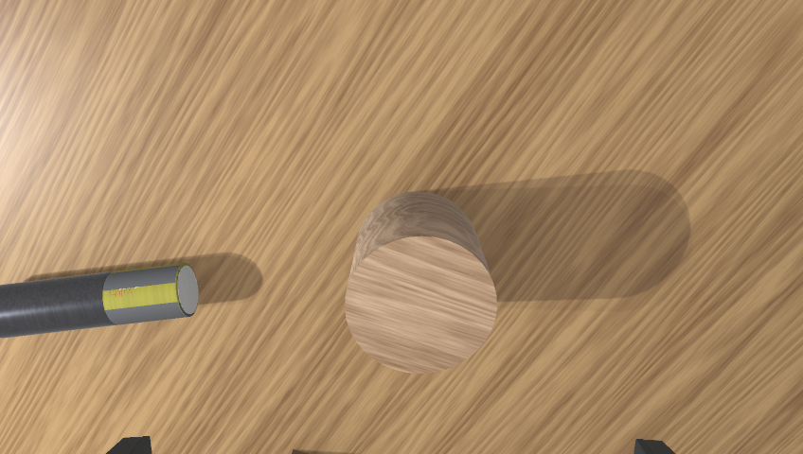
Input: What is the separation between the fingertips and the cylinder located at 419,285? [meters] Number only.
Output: 0.063
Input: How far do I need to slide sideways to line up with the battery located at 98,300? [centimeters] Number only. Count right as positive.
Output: -9.7
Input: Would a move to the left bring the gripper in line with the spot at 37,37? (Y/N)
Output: Y
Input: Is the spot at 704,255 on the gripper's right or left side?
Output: right
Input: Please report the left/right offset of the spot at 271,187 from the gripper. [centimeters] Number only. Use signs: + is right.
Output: -4.1
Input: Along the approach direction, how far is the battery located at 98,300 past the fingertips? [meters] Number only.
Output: 0.090
